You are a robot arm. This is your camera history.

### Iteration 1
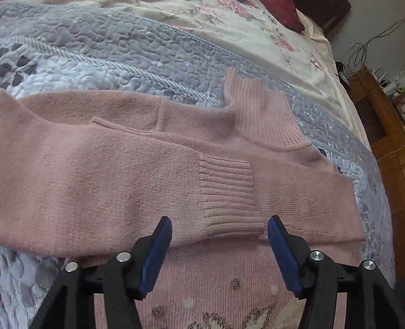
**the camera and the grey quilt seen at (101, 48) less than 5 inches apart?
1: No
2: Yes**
1: No


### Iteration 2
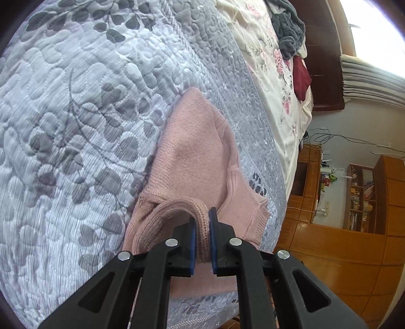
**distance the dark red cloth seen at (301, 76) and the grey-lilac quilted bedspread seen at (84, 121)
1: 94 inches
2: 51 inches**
2: 51 inches

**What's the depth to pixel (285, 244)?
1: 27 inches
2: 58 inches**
2: 58 inches

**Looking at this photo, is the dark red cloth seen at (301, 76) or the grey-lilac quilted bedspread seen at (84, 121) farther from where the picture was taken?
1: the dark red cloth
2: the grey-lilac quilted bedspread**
1: the dark red cloth

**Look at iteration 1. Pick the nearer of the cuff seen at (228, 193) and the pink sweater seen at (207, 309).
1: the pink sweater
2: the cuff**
1: the pink sweater

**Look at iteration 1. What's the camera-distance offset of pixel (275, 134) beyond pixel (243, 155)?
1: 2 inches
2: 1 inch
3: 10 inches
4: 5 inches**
1: 2 inches

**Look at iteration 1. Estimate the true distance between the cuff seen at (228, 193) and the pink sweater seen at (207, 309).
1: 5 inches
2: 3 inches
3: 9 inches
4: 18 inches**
1: 5 inches

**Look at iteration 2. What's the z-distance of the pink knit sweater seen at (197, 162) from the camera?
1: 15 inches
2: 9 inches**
2: 9 inches

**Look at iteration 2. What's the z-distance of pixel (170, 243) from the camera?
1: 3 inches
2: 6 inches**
1: 3 inches

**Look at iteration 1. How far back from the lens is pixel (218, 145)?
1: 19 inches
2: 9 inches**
2: 9 inches

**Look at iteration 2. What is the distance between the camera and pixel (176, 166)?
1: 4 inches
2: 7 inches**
2: 7 inches

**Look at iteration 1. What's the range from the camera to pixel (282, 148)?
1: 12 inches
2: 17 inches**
1: 12 inches

